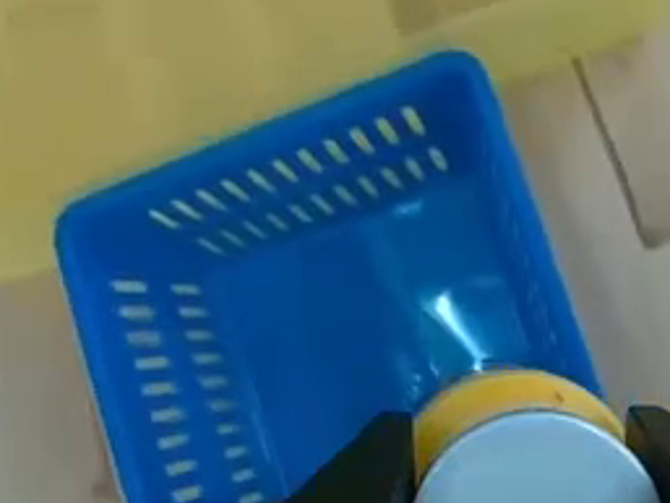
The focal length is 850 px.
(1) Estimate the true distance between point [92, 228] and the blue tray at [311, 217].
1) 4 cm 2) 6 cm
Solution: 2
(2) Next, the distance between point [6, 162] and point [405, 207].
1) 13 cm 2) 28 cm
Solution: 1
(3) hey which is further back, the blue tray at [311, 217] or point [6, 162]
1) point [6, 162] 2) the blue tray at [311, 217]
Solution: 1
